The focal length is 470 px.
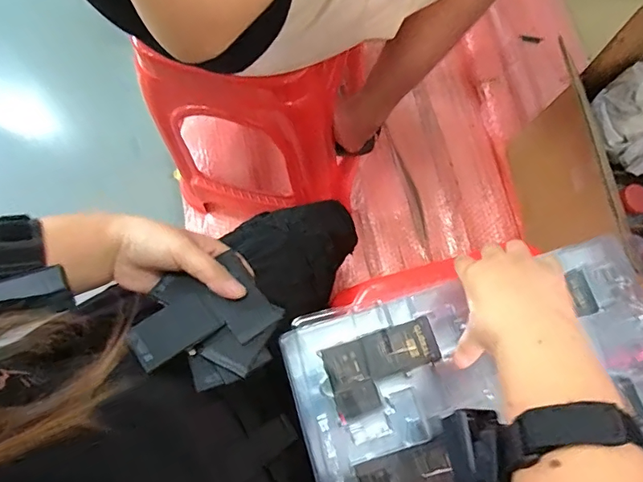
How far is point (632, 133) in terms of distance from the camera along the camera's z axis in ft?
2.53

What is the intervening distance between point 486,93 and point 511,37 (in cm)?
18.3

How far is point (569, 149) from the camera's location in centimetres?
85.3

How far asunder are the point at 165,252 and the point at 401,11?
0.45m

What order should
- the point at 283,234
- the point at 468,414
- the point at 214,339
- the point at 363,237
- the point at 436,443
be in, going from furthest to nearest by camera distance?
the point at 363,237
the point at 283,234
the point at 436,443
the point at 214,339
the point at 468,414

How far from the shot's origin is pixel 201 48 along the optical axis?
1.356ft

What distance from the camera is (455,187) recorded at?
3.608 feet

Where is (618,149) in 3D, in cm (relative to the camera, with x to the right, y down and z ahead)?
(49.3, -15.3, 78.5)

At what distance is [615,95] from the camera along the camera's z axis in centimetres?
78.5

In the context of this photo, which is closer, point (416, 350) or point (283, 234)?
point (416, 350)

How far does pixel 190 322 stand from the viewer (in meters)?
0.36

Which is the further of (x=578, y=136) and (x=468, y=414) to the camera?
(x=578, y=136)

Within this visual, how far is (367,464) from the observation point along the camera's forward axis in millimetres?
409

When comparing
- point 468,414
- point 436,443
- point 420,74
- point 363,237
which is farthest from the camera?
point 363,237

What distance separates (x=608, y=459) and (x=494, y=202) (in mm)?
892

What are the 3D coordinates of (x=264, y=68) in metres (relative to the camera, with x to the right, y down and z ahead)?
(-0.074, -0.222, 0.608)

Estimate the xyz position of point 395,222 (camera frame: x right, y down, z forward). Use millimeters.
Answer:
(167, -41, 1073)

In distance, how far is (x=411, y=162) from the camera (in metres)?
1.14

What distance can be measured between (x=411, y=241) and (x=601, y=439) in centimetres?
84.3

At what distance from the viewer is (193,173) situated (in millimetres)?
949

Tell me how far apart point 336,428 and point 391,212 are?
0.72 meters

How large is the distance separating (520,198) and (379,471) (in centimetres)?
72.9

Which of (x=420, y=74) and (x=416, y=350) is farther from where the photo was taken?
(x=420, y=74)
